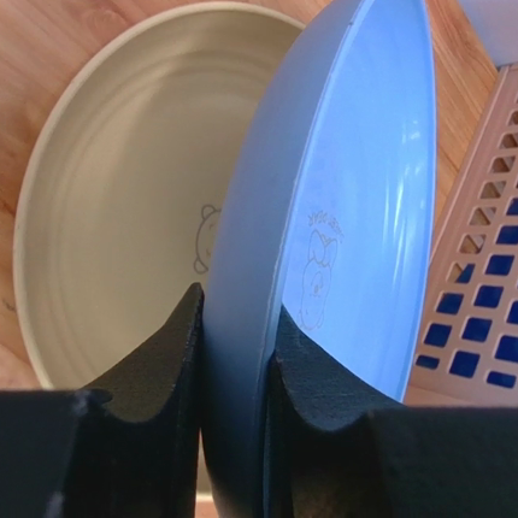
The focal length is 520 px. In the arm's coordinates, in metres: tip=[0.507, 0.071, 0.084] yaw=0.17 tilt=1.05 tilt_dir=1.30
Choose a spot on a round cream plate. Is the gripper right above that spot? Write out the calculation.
Round cream plate: at (147, 125)
Going straight down, the gripper lands at: (124, 282)
Error right in the image ≈ 0.007 m
Error up in the image ≈ 0.063 m
Image right, in the arm's axes = (cos(yaw), sin(yaw)) = (cos(0.17), sin(0.17)) = (0.986, 0.169)
Image up, in the arm's axes = (-sin(yaw), cos(yaw)) = (-0.169, 0.986)
Move = error right · image right + error up · image up = 0.007 · (0.986, 0.169) + 0.063 · (-0.169, 0.986) = (-0.004, 0.063) m
Target = tip + move = (0.507, 0.071) + (-0.004, 0.063) = (0.503, 0.134) m
Distance to move = √((-0.004)² + 0.063²) = 0.063 m
Lined up (within 0.02 m)? 0.063 ≥ 0.02, so no
